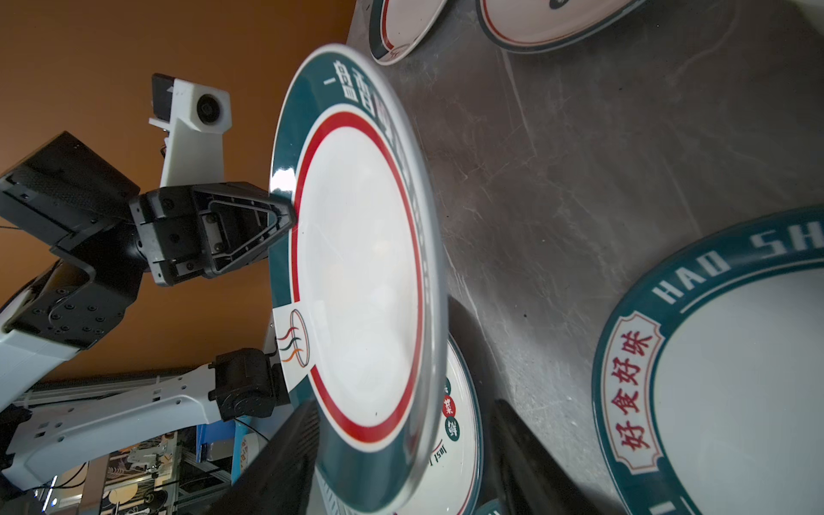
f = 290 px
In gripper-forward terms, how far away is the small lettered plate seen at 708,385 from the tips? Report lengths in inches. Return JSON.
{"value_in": 1.5}
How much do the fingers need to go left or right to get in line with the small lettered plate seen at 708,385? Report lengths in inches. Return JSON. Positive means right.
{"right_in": 6.1}
